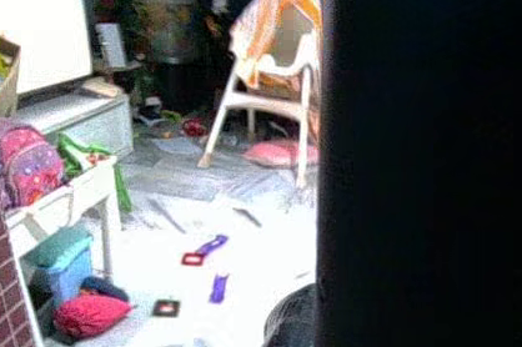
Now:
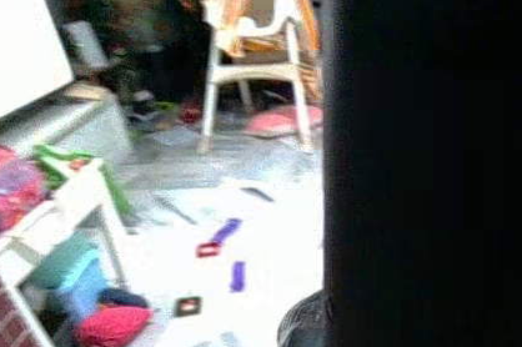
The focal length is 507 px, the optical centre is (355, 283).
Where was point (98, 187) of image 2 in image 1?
[108, 183]
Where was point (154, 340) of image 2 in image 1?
[129, 333]
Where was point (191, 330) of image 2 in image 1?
[166, 330]
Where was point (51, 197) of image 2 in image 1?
[68, 184]
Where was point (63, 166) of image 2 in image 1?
[82, 158]
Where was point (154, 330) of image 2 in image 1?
[130, 324]
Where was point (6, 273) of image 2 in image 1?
[15, 245]
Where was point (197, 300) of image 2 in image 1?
[176, 304]
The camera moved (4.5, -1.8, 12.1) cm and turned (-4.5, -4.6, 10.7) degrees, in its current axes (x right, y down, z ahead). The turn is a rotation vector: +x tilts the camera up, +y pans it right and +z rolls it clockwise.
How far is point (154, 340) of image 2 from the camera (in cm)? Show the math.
In image 1: (129, 333)
Lens distortion: small
Corrected for the turn = (129, 333) rotated by (4.5, 4.6, -10.7) degrees = (186, 328)
Shift in x = 186 - 154 = 32 px
Pixels from centre = 186 - 355 = -169 px
Depth = (focal length × move right - pixels from centre × move ahead) / shift = (507 × 4.5 - (-169) × 12.1) / 32 = (2281.5 - (-2044.9)) / 32 = 4326.4 / 32 = 135.2 cm
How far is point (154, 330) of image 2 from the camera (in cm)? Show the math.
In image 1: (130, 324)
Lens distortion: small
Corrected for the turn = (130, 324) rotated by (4.5, 4.6, -10.7) degrees = (185, 319)
Shift in x = 185 - 154 = 31 px
Pixels from centre = 185 - 355 = -170 px
Depth = (focal length × move right - pixels from centre × move ahead) / shift = (507 × 4.5 - (-170) × 12.1) / 31 = (2281.5 - (-2057)) / 31 = 4338.5 / 31 = 140.0 cm
